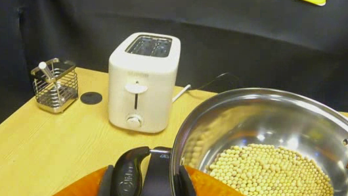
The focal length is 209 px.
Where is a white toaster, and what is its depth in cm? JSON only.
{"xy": [143, 82], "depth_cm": 35.3}
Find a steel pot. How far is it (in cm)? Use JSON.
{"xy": [293, 121], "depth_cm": 24.2}
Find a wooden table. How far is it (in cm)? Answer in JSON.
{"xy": [18, 161], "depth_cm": 27.3}
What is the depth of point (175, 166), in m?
0.14
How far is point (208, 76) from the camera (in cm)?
69.8
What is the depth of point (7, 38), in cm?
59.7
